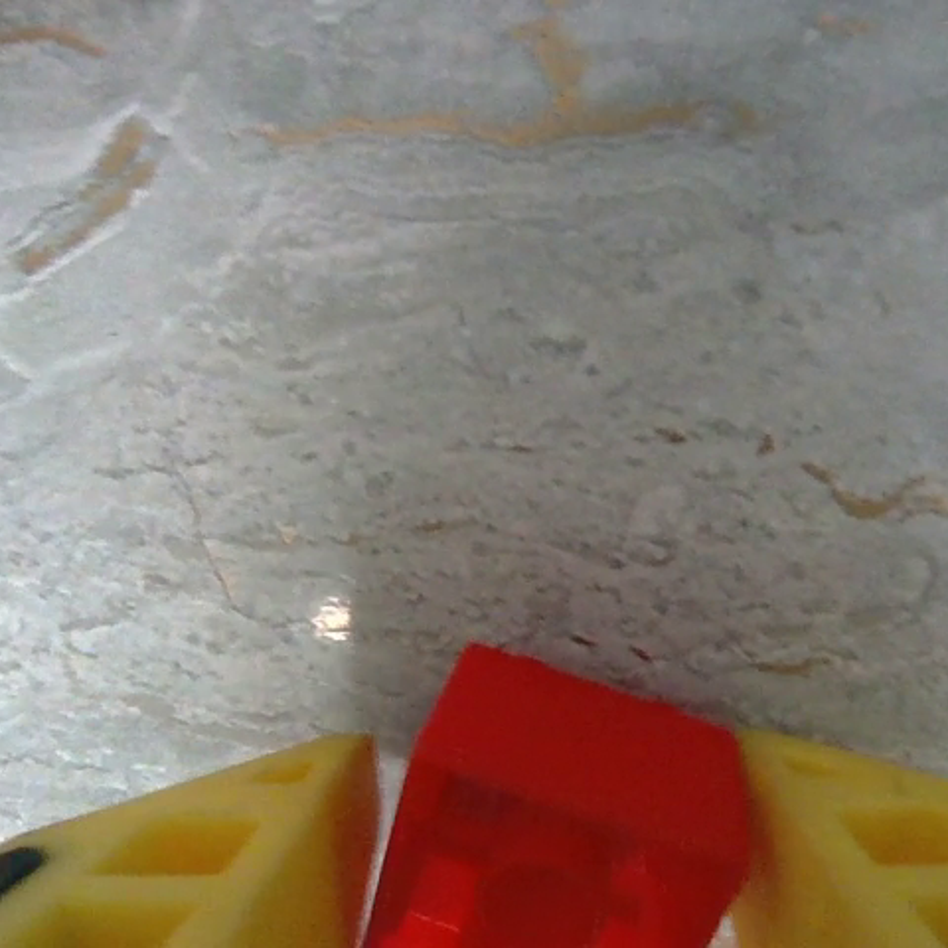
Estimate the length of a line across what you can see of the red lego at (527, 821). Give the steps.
Real span ≈ 3.3 cm
Edges: (403, 791), (746, 875)
Span in pixels = √((746 − 403)² + (875 − 791)²) = 353 px
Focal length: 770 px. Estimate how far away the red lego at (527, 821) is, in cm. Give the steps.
Depth = focal length × real span / span in pixels = 770 × 3.3 / 353 = 7.2 cm
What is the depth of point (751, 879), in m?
0.080
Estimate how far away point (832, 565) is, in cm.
8.1
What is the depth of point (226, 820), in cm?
7.1
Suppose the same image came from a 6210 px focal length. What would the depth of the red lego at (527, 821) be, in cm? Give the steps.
Depth = focal length × real span / span in pixels = 6210 × 3.3 / 353 = 58.1 cm
